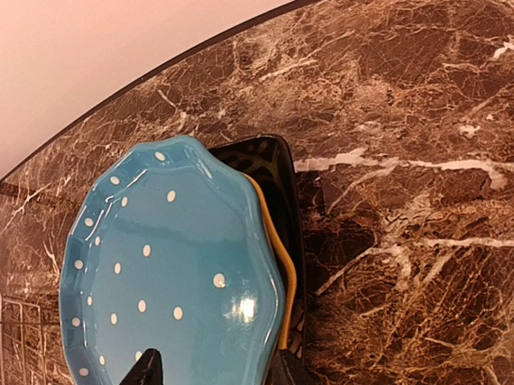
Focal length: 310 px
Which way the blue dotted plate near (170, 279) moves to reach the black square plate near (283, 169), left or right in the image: right.
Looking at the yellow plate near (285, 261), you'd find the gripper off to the left in this shot.
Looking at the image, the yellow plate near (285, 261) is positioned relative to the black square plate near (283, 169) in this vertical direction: down.
